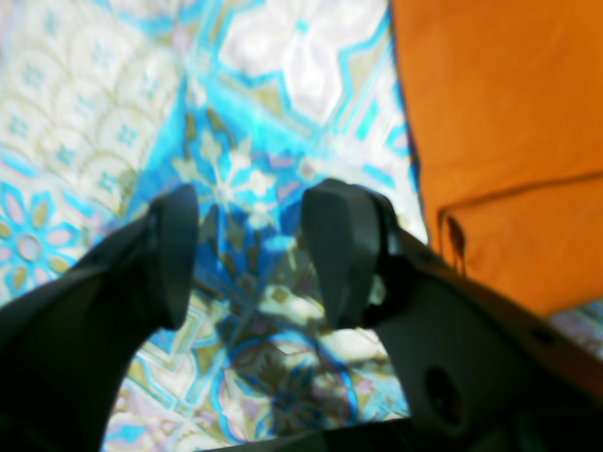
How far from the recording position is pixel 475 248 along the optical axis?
7.26 inches

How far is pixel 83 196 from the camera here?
0.190 meters

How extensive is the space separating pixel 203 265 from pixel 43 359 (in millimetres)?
138

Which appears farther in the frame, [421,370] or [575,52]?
[575,52]

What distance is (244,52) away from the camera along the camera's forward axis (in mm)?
171

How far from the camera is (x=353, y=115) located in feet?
0.571

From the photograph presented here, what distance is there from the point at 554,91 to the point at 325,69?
106 mm

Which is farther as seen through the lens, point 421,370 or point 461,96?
point 461,96

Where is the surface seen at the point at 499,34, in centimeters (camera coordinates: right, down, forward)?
(9.0, -8.8, 16.5)

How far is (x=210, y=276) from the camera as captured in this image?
19.5 cm

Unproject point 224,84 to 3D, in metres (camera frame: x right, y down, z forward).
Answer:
(-0.040, -0.073, 0.174)

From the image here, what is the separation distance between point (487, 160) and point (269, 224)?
0.113m

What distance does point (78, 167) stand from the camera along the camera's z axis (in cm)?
18.7

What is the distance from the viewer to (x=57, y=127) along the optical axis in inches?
7.20

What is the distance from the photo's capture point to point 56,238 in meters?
0.196

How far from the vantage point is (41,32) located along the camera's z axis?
0.173m

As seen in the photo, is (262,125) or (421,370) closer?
(421,370)

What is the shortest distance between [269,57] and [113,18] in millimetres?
86

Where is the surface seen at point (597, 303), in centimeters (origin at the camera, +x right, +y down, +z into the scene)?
(15.0, 4.0, 18.6)

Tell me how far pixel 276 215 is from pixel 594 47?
0.165 metres

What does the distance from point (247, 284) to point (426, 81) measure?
0.139 metres
